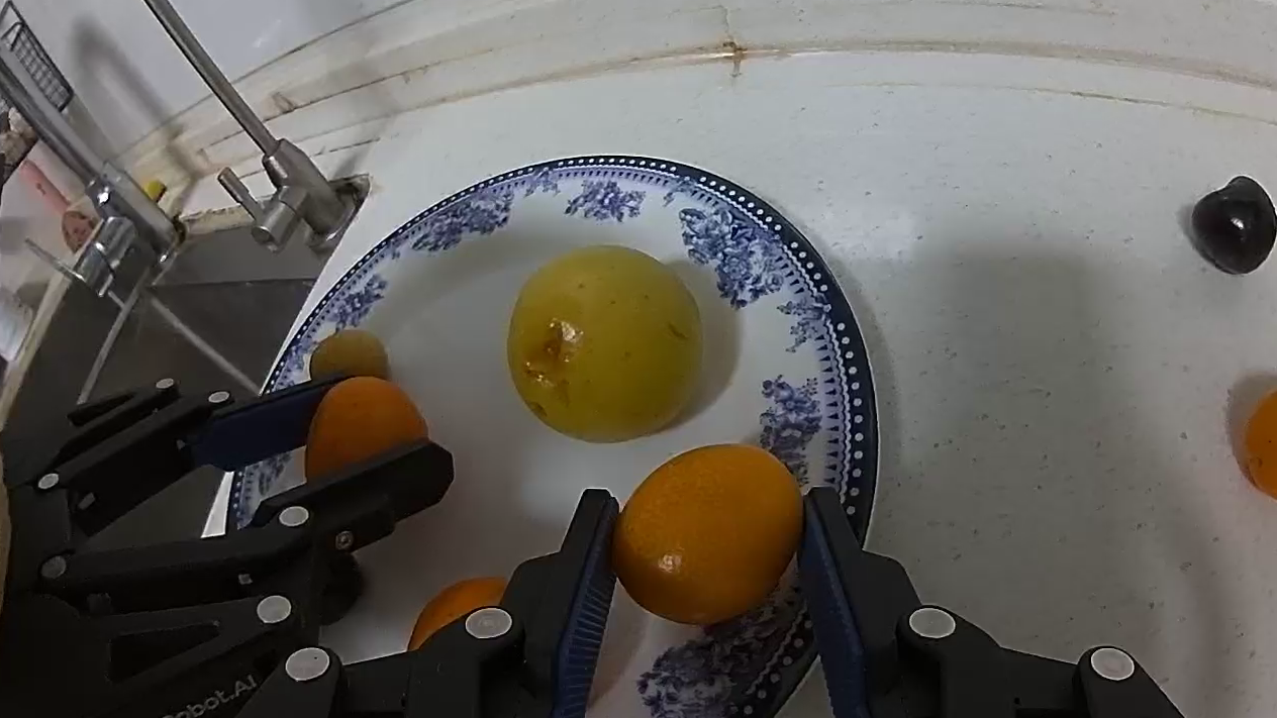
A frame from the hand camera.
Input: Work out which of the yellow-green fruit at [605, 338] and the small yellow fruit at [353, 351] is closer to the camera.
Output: yellow-green fruit
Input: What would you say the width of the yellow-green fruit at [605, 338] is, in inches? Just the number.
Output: 1.8
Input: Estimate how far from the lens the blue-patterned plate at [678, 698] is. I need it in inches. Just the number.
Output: 4.6
